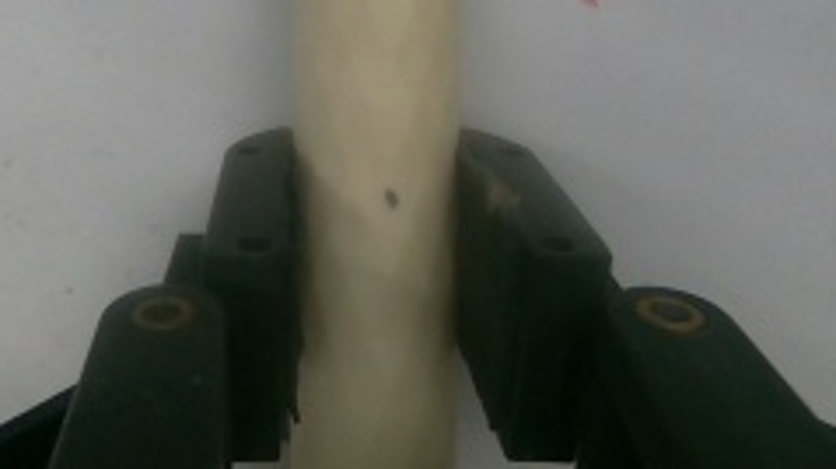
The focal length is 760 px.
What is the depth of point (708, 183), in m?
0.12
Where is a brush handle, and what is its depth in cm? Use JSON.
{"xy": [376, 40], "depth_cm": 8.8}
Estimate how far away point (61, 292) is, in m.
0.11
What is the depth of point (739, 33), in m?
0.12
